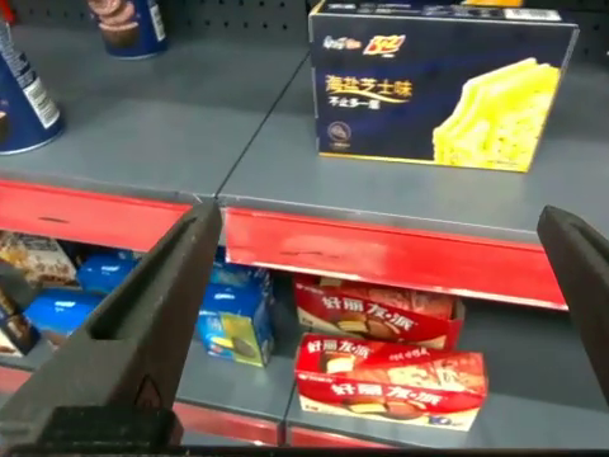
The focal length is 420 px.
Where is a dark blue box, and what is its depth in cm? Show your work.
Location: (438, 88)
Opposite edges: (313, 79), (556, 92)
Size in pixels = sqrt((556 - 313)^2 + (92 - 79)^2) = 243 px
Actual size ≈ 17.0 cm
Depth = focal length * actual size / size in pixels = 420 * 17.0 / 243 = 29.4 cm
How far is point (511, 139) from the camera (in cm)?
30.9
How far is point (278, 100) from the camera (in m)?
0.40
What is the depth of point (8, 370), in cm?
64.9
